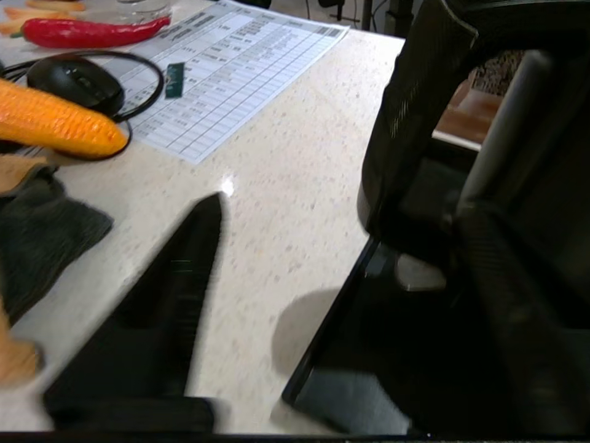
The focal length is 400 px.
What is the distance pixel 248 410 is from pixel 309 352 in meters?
0.044

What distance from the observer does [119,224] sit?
299mm

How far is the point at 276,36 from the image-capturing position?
0.507m

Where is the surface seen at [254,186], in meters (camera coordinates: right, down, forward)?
(-0.033, -0.029, 0.326)

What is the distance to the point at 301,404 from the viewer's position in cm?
21.2

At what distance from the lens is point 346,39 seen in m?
0.504

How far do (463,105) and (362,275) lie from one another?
18.1 centimetres

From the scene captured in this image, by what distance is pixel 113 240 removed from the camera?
0.289m

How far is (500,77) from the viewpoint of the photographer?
30.0 centimetres

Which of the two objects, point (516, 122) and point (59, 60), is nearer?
point (516, 122)

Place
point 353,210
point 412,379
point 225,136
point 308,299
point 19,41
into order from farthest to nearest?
point 19,41
point 225,136
point 353,210
point 308,299
point 412,379

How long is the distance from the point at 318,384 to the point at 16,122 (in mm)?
302

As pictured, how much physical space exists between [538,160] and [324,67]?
1.126 feet

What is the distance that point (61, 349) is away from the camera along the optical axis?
238mm

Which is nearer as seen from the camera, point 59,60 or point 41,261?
point 41,261

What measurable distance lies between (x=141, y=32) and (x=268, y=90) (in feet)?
0.629

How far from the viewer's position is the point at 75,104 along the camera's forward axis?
0.339 metres

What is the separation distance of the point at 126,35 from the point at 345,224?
372 millimetres

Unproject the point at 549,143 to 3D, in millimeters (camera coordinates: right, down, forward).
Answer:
(96, -30, 147)

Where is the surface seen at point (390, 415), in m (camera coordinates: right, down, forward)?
(0.051, 0.102, 0.208)

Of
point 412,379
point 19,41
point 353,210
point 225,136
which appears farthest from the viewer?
point 19,41

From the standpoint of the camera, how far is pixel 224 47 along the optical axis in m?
0.486

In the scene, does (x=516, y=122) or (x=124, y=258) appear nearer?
(x=516, y=122)
